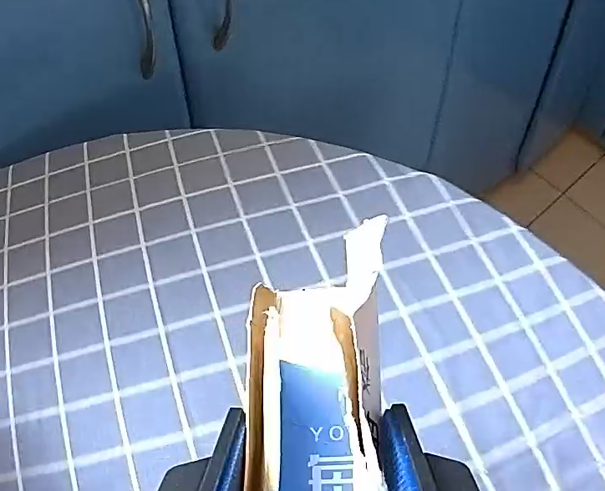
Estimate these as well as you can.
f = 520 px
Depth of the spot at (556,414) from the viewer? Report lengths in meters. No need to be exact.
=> roughly 0.20 m
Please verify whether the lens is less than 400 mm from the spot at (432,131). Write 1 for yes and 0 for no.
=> 0
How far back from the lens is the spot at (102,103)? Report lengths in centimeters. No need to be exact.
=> roughly 35 cm
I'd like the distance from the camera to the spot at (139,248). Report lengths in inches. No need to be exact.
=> roughly 10 in
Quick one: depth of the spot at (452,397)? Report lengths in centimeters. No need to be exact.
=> roughly 21 cm
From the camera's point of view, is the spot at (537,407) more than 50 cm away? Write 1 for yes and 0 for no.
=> 0
